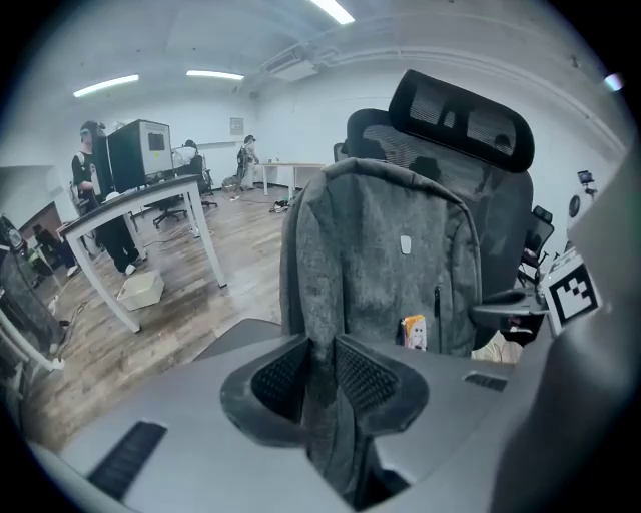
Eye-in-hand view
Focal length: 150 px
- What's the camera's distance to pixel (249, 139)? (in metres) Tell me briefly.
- In this image, the depth of pixel (249, 139) is roughly 3.625 metres.
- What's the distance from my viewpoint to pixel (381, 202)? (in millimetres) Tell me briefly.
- The depth of pixel (381, 202) is 154 millimetres.
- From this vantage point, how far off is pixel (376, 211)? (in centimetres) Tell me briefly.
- From where the picture was taken, pixel (376, 211) is about 15.6 centimetres away.
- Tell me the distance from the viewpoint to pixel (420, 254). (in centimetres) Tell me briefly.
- The range from the camera to pixel (420, 254) is 16.8 centimetres.
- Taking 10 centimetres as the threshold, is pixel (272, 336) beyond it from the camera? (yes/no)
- Yes.
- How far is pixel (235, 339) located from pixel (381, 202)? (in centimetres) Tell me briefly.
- Pixel (381, 202) lies at a distance from pixel (235, 339) of about 22.9 centimetres.
